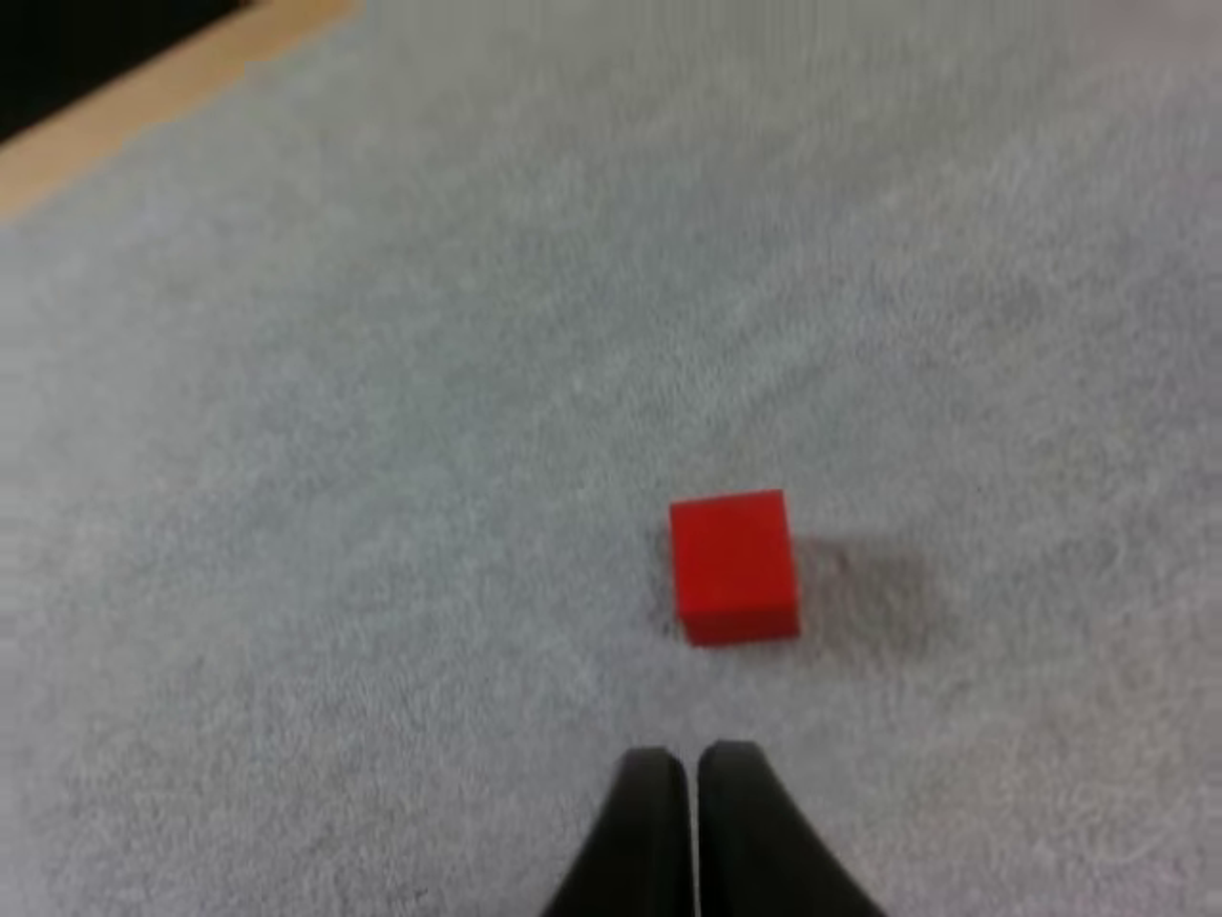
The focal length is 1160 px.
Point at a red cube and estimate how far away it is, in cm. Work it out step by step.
Position in the image: (736, 581)
Opposite edges: (725, 495), (741, 641)
Apparent size = √((741 - 725)² + (641 - 495)²) = 147 px
Actual size ≈ 5.1 cm
Distance = focal length · actual size / apparent size = 1160 · 5.1 / 147 = 40.2 cm
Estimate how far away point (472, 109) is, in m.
0.53
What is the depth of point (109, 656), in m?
0.45
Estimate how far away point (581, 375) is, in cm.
46.4
